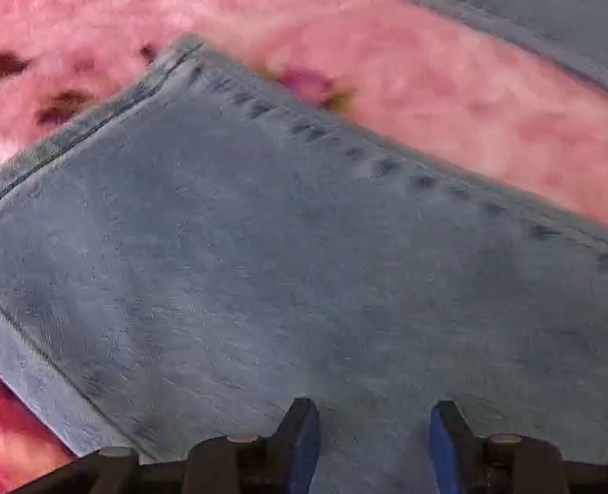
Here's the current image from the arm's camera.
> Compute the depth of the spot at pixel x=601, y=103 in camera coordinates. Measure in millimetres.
The camera is 285 millimetres from the spot at pixel x=601, y=103.
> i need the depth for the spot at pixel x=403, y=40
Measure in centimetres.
30.6 centimetres, roughly.
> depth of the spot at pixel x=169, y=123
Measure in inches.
9.1 inches or so.
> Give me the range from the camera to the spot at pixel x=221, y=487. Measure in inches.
3.3 inches from the camera.
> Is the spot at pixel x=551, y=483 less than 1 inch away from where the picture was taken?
Nope.
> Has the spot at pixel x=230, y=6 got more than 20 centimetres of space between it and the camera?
Yep.
